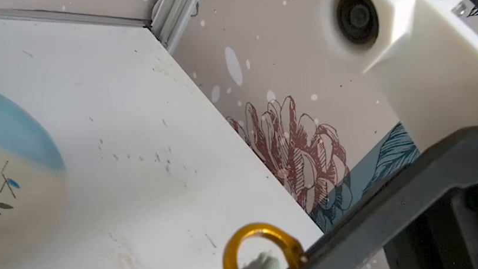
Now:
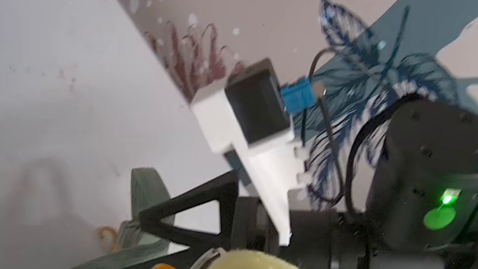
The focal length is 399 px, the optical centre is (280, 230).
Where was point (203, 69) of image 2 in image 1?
[284, 140]
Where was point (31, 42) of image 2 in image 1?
[130, 133]
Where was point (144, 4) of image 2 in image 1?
[224, 92]
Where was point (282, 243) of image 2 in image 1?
moved
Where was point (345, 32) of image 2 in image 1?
hidden
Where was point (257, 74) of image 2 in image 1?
moved
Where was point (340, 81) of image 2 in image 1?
hidden
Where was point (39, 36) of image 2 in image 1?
[137, 127]
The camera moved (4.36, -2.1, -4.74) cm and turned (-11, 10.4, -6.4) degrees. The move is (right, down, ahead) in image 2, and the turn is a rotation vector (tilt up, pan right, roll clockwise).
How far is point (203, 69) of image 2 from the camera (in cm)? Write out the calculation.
In image 1: (284, 140)
Lens distortion: small, but non-square pixels can throw off triangulation
Estimated depth ≈ 73.3 cm
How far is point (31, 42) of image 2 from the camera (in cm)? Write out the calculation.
In image 1: (130, 133)
Lens distortion: small, but non-square pixels can throw off triangulation
Estimated depth ≈ 49.3 cm
